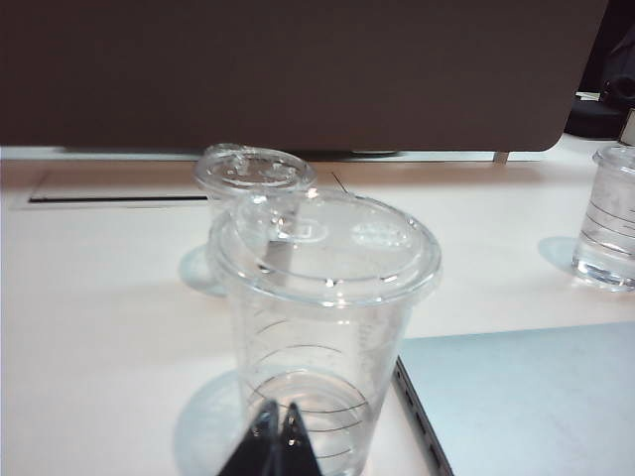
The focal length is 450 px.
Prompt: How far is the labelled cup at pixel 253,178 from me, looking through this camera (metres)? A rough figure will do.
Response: About 0.34 metres

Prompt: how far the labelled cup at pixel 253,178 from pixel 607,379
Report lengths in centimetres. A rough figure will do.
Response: About 28 centimetres

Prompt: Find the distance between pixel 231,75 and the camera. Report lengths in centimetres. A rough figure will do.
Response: About 59 centimetres

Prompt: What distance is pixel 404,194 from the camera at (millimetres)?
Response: About 633 millimetres

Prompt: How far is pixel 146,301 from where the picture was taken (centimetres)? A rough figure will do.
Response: About 37 centimetres

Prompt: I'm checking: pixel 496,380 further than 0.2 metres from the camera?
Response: Yep

